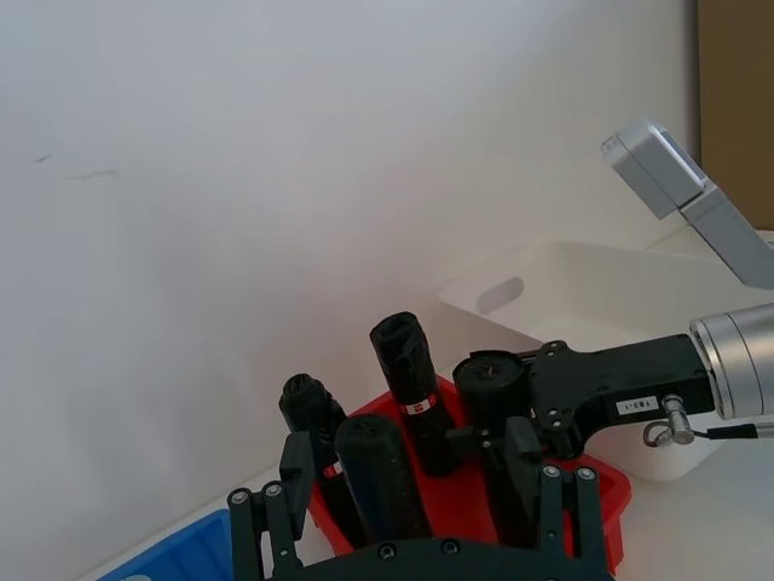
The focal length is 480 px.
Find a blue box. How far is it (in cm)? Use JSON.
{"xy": [195, 553], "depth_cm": 37.5}
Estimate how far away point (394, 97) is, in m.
0.54
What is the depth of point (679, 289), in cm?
50.1
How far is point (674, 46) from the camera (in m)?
0.76
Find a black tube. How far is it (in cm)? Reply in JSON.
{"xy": [399, 339], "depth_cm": 39.4}
